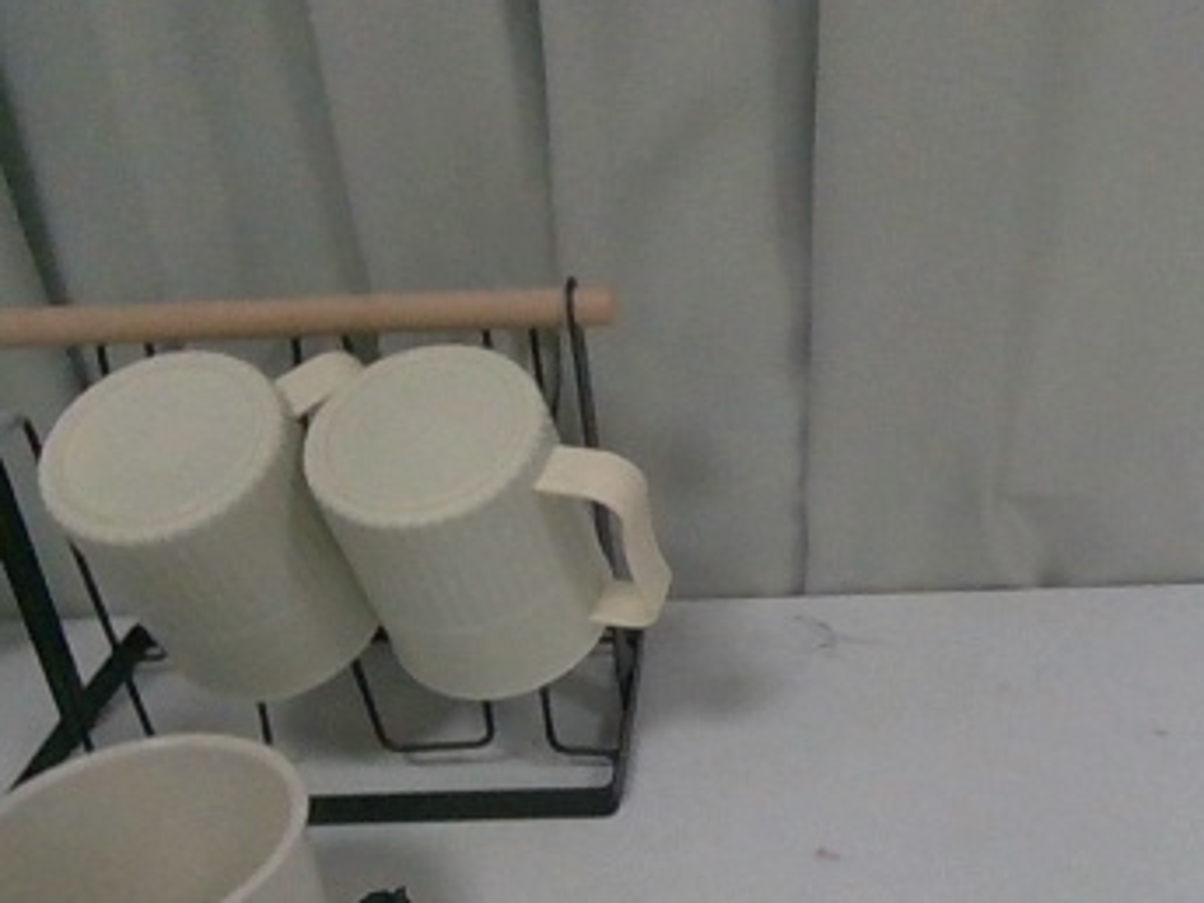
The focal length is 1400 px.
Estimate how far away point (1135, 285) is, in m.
0.541
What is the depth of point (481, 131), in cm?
49.2
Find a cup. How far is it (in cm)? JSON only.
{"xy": [442, 474], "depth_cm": 41.6}
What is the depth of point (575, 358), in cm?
48.3
